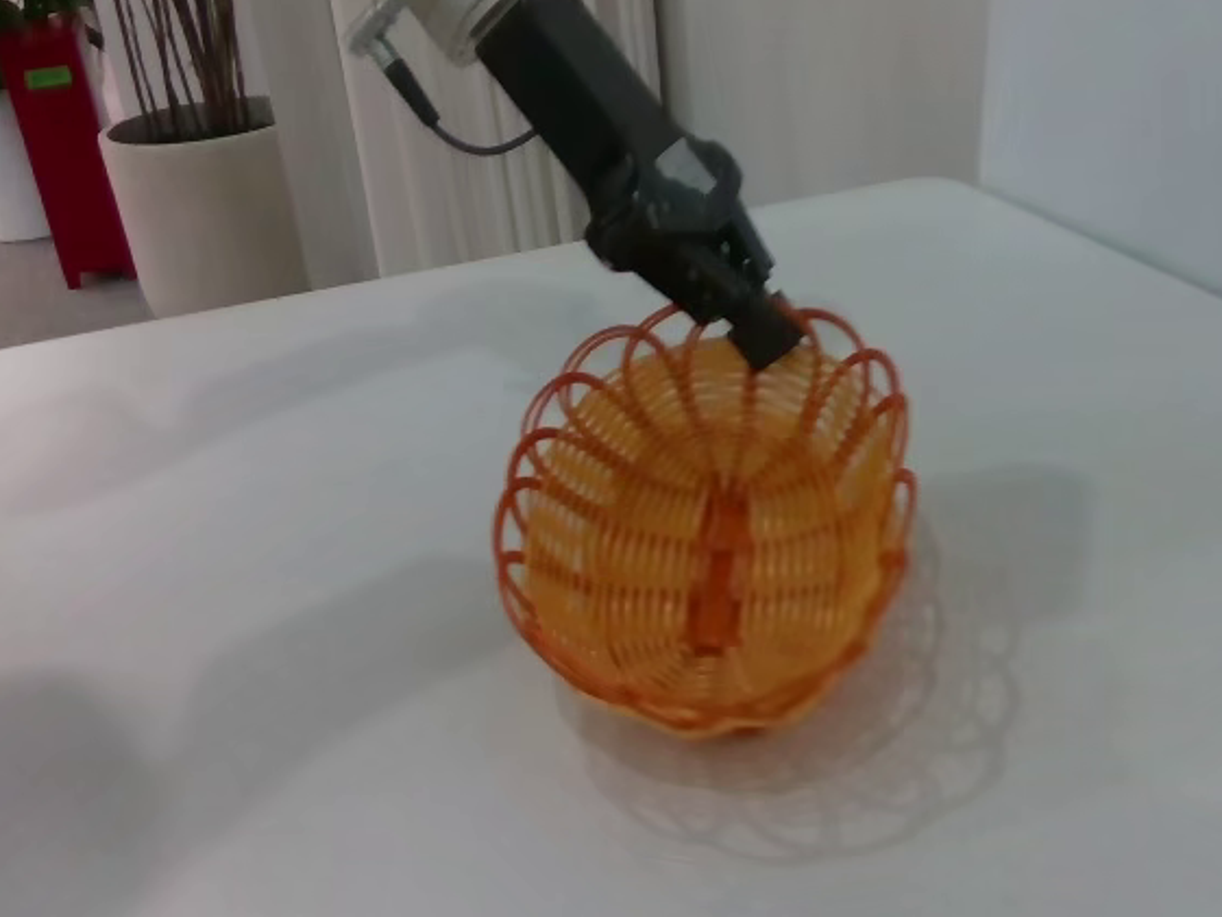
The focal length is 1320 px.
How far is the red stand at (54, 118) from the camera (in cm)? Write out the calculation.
True span ≈ 47.0 cm
Edge pixels: (34, 27), (87, 270)
Apparent span = √((87 - 34)² + (270 - 27)²) = 249 px
Distance = focal length · true span / apparent span = 1320 · 47.0 / 249 = 249.2 cm
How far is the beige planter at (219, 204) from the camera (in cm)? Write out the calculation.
True span ≈ 26.4 cm
Edge pixels: (125, 225), (289, 189)
Apparent span = √((289 - 125)² + (225 - 189)²) = 168 px
Distance = focal length · true span / apparent span = 1320 · 26.4 / 168 = 207.4 cm
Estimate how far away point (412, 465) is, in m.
0.56
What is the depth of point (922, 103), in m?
1.31
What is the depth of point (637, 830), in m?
0.35
